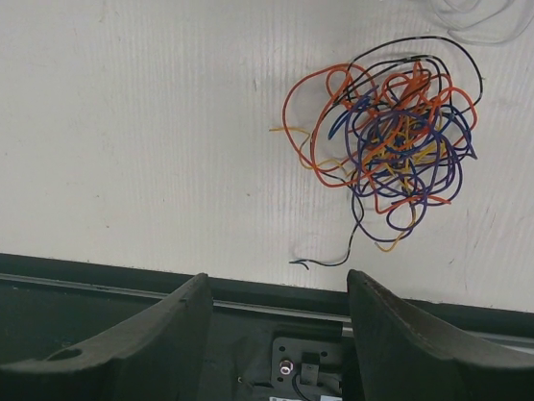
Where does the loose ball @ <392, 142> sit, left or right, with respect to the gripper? Right
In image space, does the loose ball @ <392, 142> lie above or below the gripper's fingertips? Above
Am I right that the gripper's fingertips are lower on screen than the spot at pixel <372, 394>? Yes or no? No
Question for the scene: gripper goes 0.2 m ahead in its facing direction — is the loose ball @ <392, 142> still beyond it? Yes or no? No
